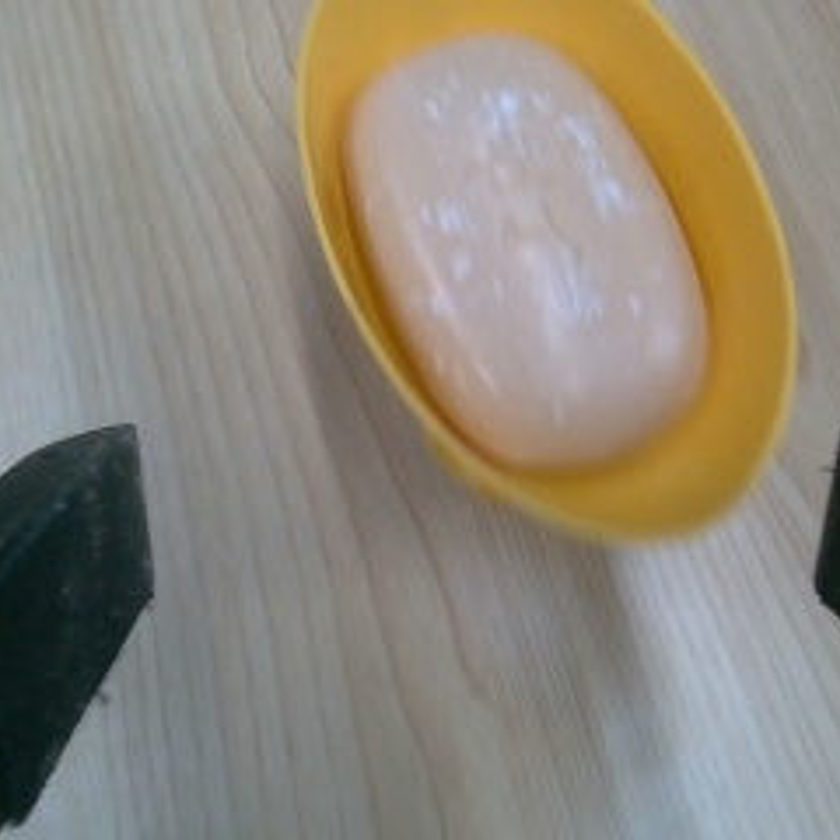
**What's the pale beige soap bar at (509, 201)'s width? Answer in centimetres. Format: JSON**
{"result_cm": 5.4}

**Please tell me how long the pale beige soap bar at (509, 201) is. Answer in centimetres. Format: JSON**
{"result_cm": 8.6}

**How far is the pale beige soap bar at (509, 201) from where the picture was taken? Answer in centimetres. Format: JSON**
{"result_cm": 13.8}

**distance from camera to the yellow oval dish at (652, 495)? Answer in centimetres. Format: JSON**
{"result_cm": 12.7}

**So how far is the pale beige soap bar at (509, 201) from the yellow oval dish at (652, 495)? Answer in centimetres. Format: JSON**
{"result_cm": 5.8}

